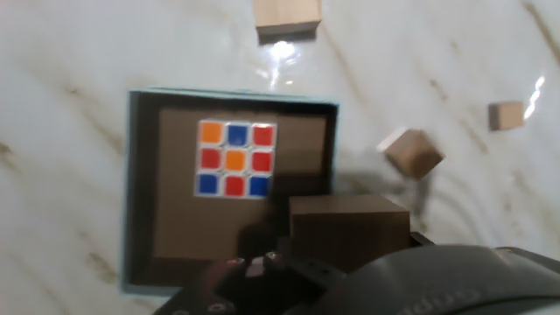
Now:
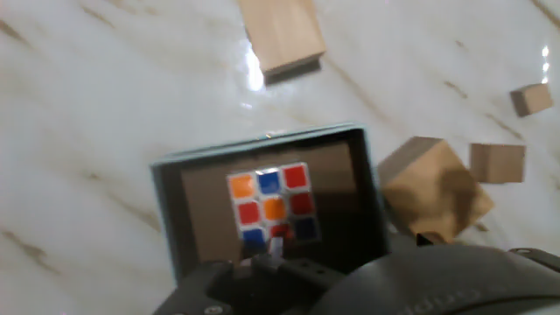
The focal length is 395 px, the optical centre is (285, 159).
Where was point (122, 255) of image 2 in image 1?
[87, 173]
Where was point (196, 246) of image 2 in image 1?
[158, 180]
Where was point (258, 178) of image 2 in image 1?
[228, 128]
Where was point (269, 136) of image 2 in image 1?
[249, 91]
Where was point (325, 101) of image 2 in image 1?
[312, 72]
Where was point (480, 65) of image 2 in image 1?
[467, 72]
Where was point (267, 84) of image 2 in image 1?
[260, 42]
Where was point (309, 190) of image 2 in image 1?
[272, 151]
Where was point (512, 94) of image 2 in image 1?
[490, 106]
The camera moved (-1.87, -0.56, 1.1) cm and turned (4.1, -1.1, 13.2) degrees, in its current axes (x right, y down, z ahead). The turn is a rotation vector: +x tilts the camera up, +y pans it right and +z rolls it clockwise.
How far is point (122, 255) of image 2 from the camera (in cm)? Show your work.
In image 1: (87, 173)
Lens distortion: small
Corrected for the turn = (87, 173) rotated by (-4.1, 1.1, -13.2) degrees = (106, 245)
Parallax in x = 106 - 122 = -16 px
Pixels from centre = 106 - 285 = -179 px
Depth = (focal length × move right - pixels from centre × move ahead) / parallax = (395 × (-1.87) - (-179) × 1.1) / (-16) = (-738.65 - (-196.9)) / (-16) = -541.75 / (-16) = 33.9 cm
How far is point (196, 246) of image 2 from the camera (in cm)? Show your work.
In image 1: (158, 180)
Lens distortion: small
Corrected for the turn = (158, 180) rotated by (-4.1, 1.1, -13.2) degrees = (177, 236)
Parallax in x = 177 - 196 = -19 px
Pixels from centre = 177 - 285 = -108 px
Depth = (focal length × move right - pixels from centre × move ahead) / parallax = (395 × (-1.87) - (-108) × 1.1) / (-19) = (-738.65 - (-118.8)) / (-19) = -619.85 / (-19) = 32.6 cm
